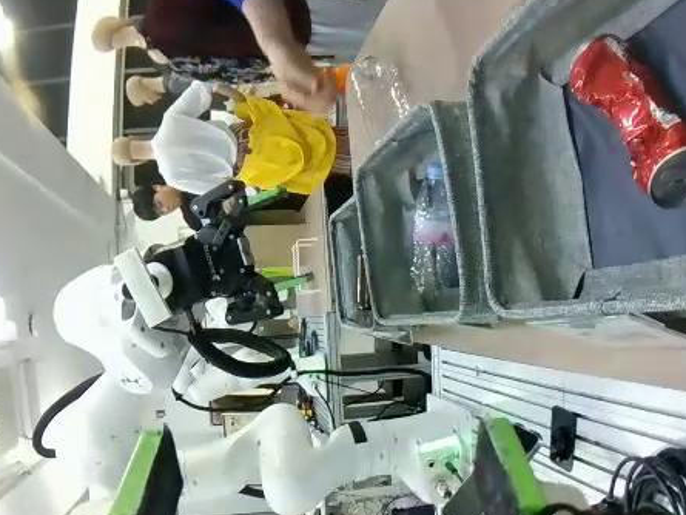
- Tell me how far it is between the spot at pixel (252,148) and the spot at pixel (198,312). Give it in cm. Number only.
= 217.1
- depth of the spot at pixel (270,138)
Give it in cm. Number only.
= 268.7
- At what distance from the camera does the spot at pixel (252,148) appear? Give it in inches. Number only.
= 105.3
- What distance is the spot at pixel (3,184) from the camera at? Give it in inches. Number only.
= 121.5
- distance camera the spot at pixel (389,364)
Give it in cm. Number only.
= 260.1
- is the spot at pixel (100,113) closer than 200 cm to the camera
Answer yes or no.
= No
